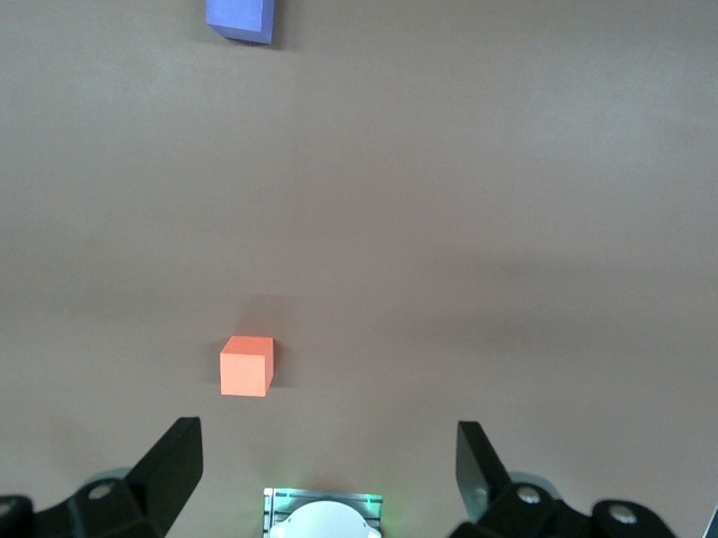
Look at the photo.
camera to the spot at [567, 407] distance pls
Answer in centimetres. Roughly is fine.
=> The spot at [567, 407] sits about 68 centimetres away.
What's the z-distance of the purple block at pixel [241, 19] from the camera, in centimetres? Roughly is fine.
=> It's roughly 47 centimetres from the lens.
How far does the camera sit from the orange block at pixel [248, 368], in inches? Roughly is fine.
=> Looks like 23 inches.
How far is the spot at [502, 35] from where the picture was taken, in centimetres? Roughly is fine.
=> 53 centimetres or so.
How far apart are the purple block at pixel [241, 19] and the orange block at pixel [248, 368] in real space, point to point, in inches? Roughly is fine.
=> Best guess: 17 inches.
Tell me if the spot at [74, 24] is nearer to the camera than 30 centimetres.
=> no
